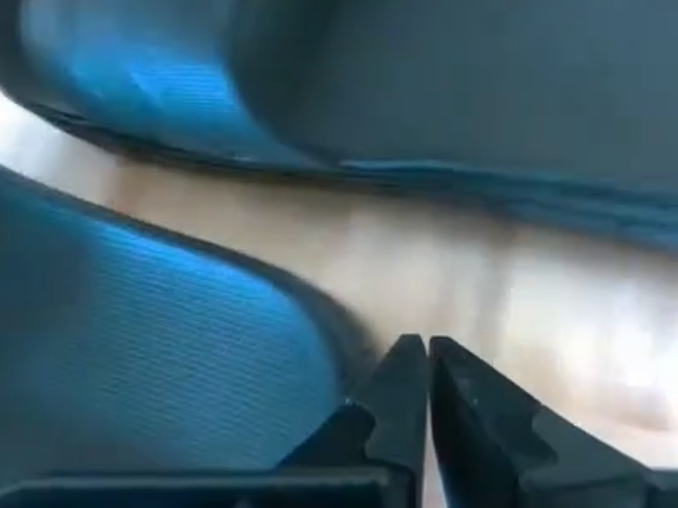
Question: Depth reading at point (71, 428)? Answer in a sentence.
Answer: In this image, the depth of point (71, 428) is roughly 16.9 centimeters.

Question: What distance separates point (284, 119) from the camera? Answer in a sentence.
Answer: From where the picture was taken, point (284, 119) is about 16.5 centimeters away.

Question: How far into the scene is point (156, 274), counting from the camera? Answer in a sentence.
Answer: The distance from the camera to point (156, 274) is 17.1 centimeters.

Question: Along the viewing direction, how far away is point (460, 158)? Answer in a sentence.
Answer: Point (460, 158) sits 15.0 centimeters from the camera.

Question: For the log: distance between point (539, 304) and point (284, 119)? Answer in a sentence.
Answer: The segment joining point (539, 304) and point (284, 119) has a length of 9.3 centimeters.

